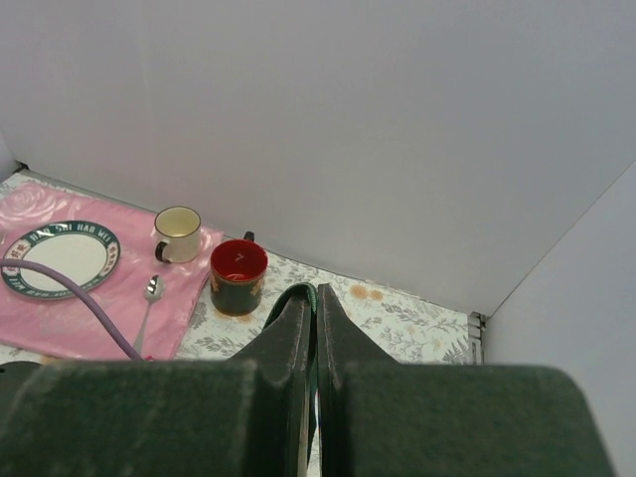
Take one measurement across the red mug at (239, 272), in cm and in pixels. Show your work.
Actual span ≈ 14.3 cm
Edge pixels: (239, 239), (239, 314)
Apparent span = 314 - 239 = 75 px
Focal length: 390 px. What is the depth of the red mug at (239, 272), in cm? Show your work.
Depth = focal length * actual span / apparent span = 390 * 14.3 / 75 = 74.4 cm
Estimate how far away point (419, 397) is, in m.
0.033
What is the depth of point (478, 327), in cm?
87.6
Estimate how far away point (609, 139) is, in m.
0.582
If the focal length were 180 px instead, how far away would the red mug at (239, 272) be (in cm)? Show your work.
Depth = focal length * actual span / apparent span = 180 * 14.3 / 75 = 34.3 cm
